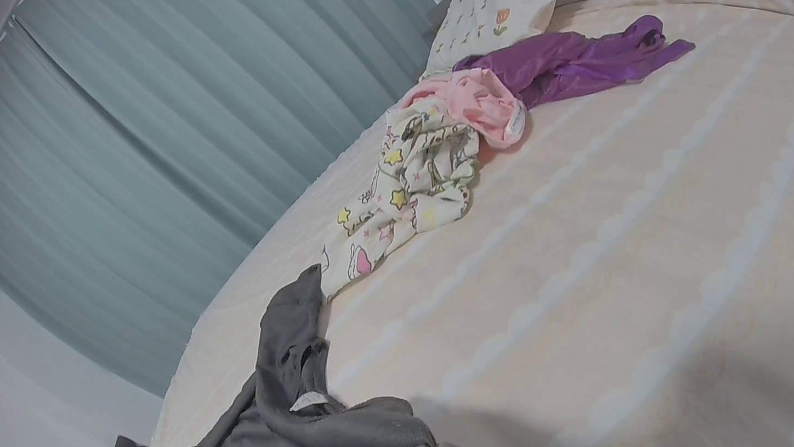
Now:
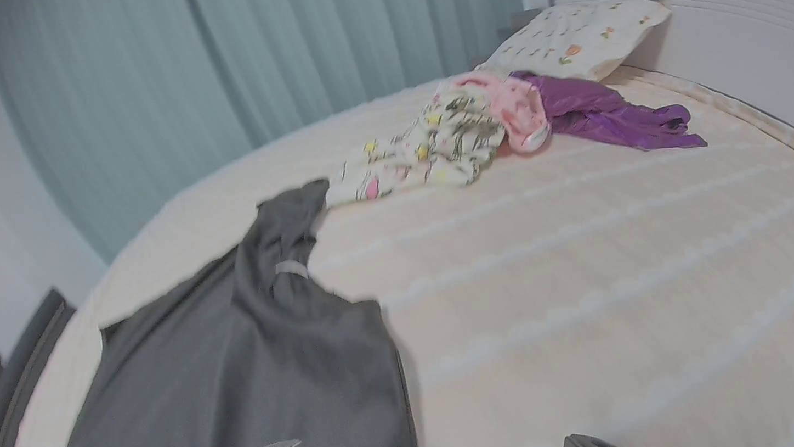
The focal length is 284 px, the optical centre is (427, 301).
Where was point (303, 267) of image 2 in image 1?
[319, 391]
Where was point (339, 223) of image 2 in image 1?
[344, 315]
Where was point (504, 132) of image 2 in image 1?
[477, 135]
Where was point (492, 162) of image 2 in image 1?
[479, 174]
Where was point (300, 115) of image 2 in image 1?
[280, 198]
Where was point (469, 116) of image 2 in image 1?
[430, 135]
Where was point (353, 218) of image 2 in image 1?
[356, 304]
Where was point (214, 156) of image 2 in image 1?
[219, 268]
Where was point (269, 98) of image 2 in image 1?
[246, 195]
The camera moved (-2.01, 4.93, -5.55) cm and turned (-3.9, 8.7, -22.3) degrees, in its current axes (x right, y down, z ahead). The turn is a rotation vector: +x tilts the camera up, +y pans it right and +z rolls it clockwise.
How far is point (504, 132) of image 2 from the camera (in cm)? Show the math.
Same point in image 1: (477, 135)
Lens distortion: too large to triangulate
Depth ≈ 33.8 cm
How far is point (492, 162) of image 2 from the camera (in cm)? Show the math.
Same point in image 1: (479, 174)
Lens distortion: too large to triangulate
Depth ≈ 36.3 cm
